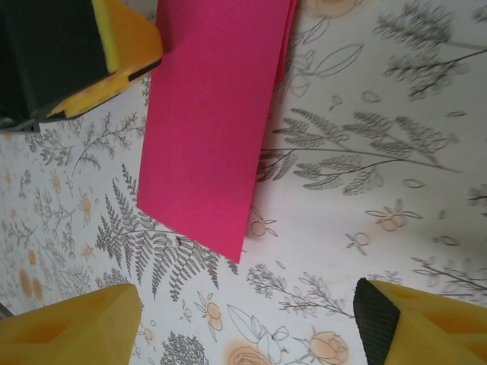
wrist frame vert delta from the tool axis to the pink paper at (211, 87) (meters)	up: 0.051
the pink paper at (211, 87) forward separation from the gripper tips along the gripper's pointing direction (meters)	0.092
the pink paper at (211, 87) left-right offset relative to the gripper (meters)	left: 0.018
